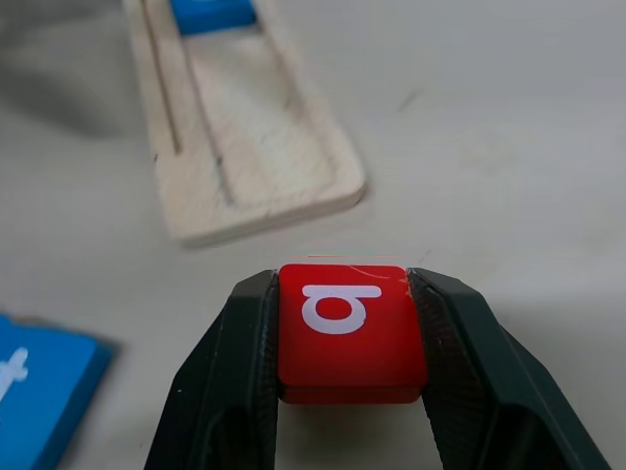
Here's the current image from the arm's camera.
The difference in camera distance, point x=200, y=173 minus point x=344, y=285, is 1.3 in.
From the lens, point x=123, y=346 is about 4.1 in away.
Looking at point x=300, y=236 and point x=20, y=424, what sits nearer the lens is point x=20, y=424.
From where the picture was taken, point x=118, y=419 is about 3.8 in away.
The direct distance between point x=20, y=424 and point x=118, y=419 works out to 0.8 in.
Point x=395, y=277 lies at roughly 3.9 in from the camera.
